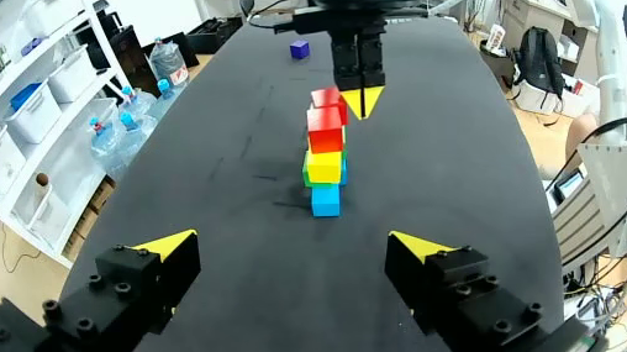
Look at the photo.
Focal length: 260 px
the red cube at (323, 121) vs the small purple cube at (299, 48) nearer camera:
red cube
width of the red cube at (323, 121) in scene (meters):
0.028
the red cube at (323, 121) span (meters):
0.042
the yellow cube at (323, 166) depth (meters):
0.240
